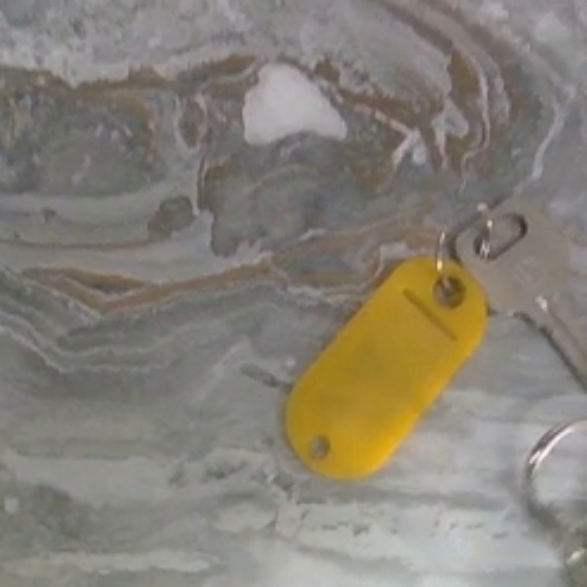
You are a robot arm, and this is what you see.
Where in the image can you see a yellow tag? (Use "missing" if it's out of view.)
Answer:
(386, 362)
